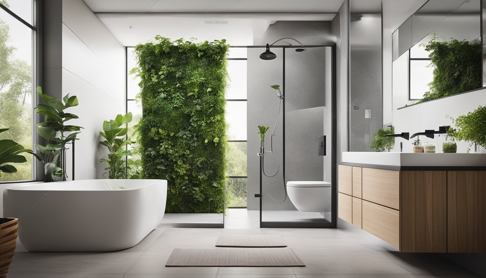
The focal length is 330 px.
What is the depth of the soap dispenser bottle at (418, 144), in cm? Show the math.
Endpoints: (418, 136), (418, 152)
Physical size ≈ 13.0 cm
Size in pixels = 152 - 136 = 16 px
Distance from the camera = focal length × physical size / size in pixels = 330 × 13.0 / 16 = 268.1 cm
